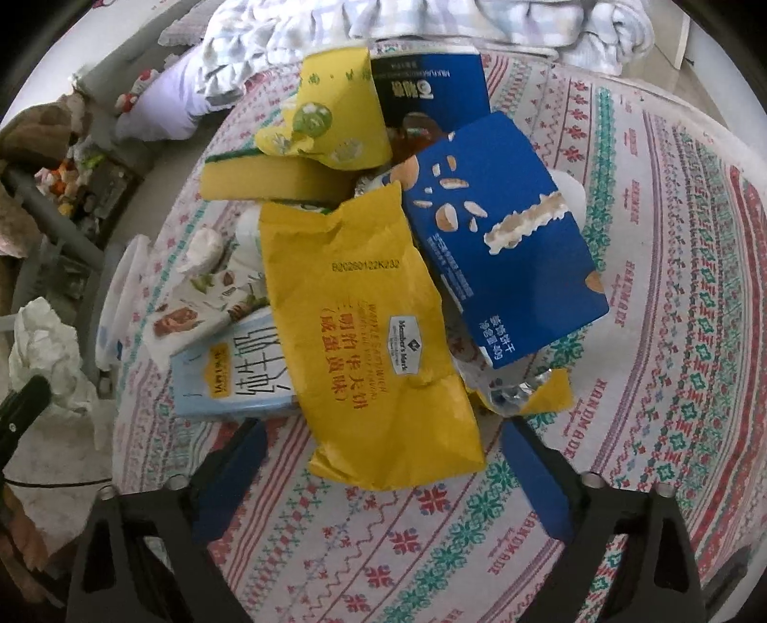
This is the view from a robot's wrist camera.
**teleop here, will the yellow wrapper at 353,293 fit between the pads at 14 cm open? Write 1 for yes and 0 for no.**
1

